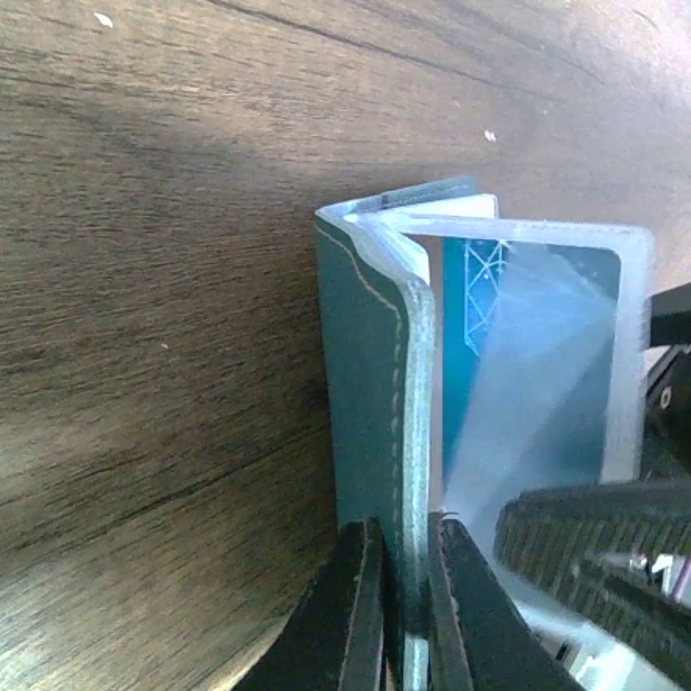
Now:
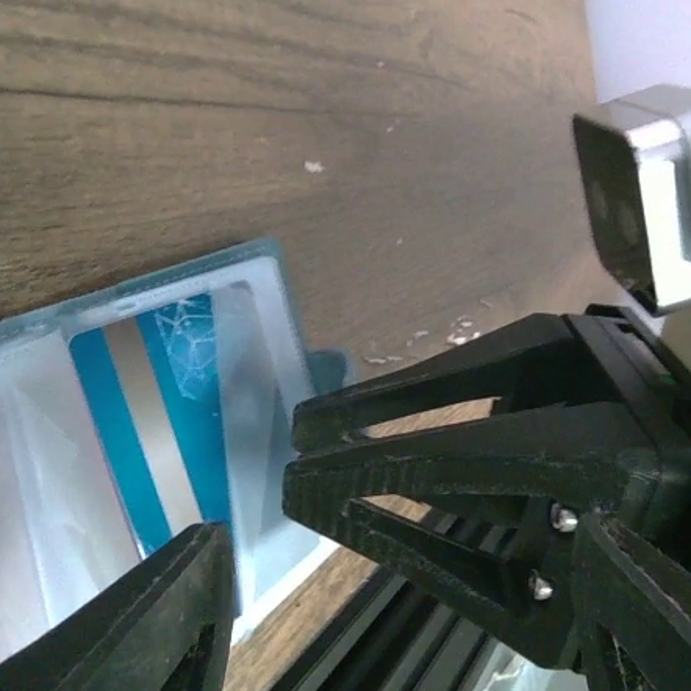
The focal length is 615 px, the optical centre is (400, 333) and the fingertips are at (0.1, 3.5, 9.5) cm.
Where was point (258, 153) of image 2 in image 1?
[453, 115]
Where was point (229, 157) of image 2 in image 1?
[433, 114]
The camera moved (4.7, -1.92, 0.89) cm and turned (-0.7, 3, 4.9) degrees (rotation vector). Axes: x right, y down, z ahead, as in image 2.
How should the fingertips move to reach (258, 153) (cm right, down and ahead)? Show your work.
Same point in image 1: (453, 115)
Lens distortion: small
Without the rotation = (453, 115) rotated by (0.7, -3, -4.9) degrees = (402, 105)
Parallax in x = 402 - 258 = 144 px
Pixels from centre = 402 - 400 = 2 px
Depth = (focal length * move right - pixels from centre * move ahead) / parallax = (615 * 4.7 - 2 * 0.89) / 144 = (2890.5 - 1.78) / 144 = 2888.72 / 144 = 20.1 cm
Right of the camera = (x - centre x) * depth / focal length = (258 - 400) * 20.1 / 615 = -4.6 cm
Down from the camera = (y - centre y) * depth / focal length = (153 - 333) * 20.1 / 615 = -5.9 cm
Offset = (right, down, depth) - fingertips = (-4.6, -5.9, 20.1) - (0.1, 3.5, 9.5) = (-4.7, -9.4, 10.6) cm
Between the fingers? no
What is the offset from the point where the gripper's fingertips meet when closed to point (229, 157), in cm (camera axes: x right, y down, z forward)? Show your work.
Same point in image 1: (433, 114)
Lens distortion: small
Without the rotation = (433, 114) rotated by (0.7, -3, -4.9) degrees = (382, 105)
Parallax in x = 382 - 229 = 153 px
Pixels from centre = 382 - 400 = -18 px
Depth = (focal length * move right - pixels from centre * move ahead) / parallax = (615 * 4.7 - (-18) * 0.89) / 153 = (2890.5 - (-16.02)) / 153 = 2906.52 / 153 = 19.0 cm
Right of the camera = (x - centre x) * depth / focal length = (229 - 400) * 19.0 / 615 = -5.3 cm
Down from the camera = (y - centre y) * depth / focal length = (157 - 333) * 19.0 / 615 = -5.4 cm
Offset = (right, down, depth) - fingertips = (-5.3, -5.4, 19.0) - (0.1, 3.5, 9.5) = (-5.4, -8.9, 9.5) cm
Between the fingers? no
